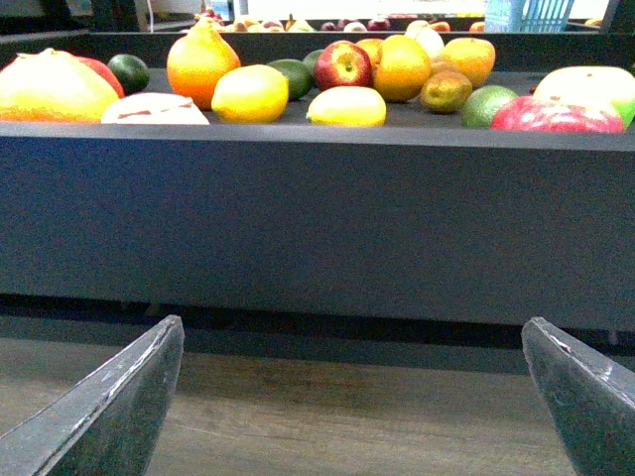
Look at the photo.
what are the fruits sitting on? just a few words a dark display shelf
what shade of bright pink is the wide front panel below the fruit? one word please black
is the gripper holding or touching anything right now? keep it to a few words nothing, it's empty
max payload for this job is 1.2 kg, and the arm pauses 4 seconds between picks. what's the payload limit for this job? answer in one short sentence the payload limit is 1.2 kg.
Please estimate how far the spot at pixel x=92, y=109 lies from the lemon located at x=346, y=105. I need it in m. approximately 0.233 m
I'd like the distance from the camera to the spot at pixel x=344, y=59. I need it in m. approximately 0.520 m
Judging from the image, how far is the spot at pixel x=533, y=206 from the spot at pixel x=500, y=96, in m? approximately 0.239 m
